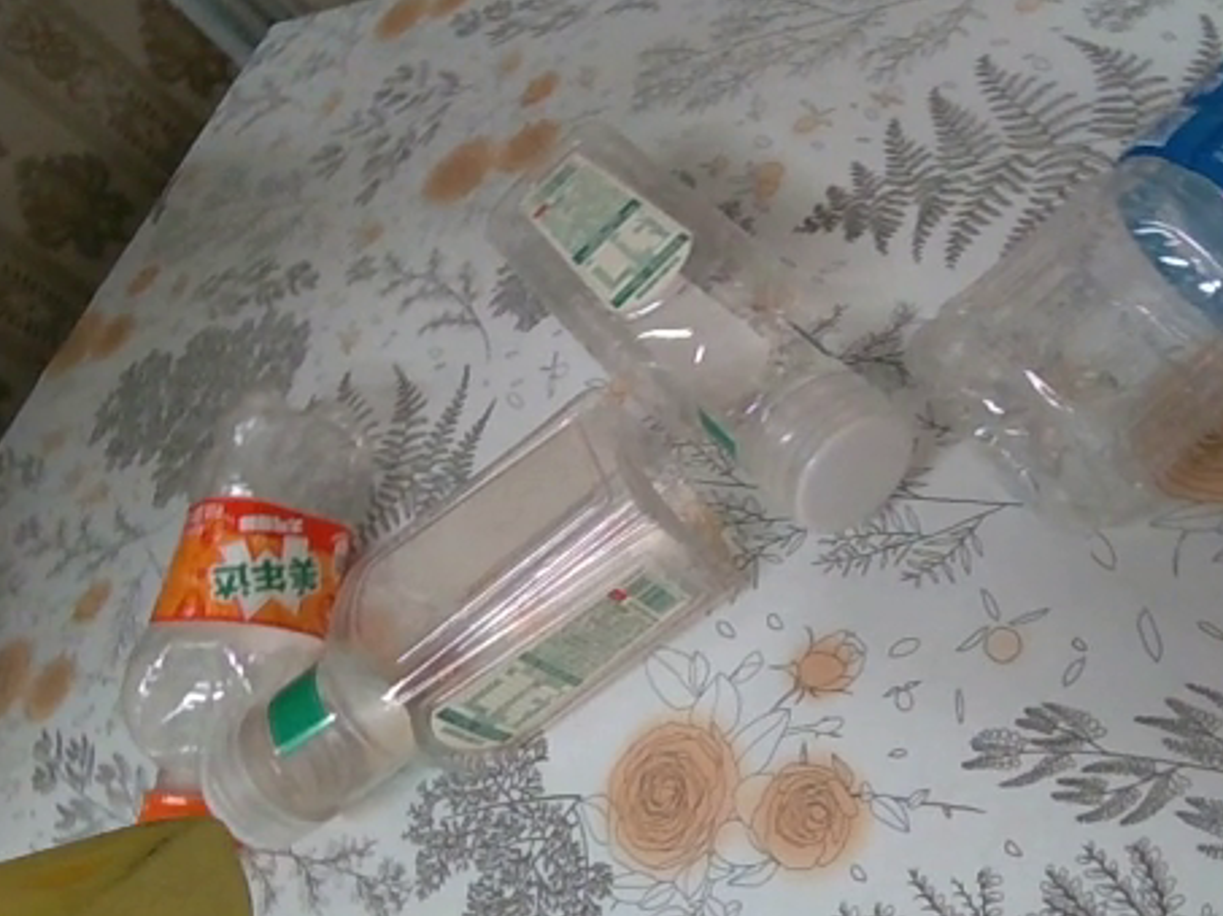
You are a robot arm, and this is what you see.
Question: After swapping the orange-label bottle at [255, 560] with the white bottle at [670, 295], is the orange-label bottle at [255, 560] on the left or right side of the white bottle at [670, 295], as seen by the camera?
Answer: Right

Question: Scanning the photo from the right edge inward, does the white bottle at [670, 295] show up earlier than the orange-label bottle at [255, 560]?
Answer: Yes

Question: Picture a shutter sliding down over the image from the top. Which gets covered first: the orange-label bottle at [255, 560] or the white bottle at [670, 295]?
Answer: The white bottle

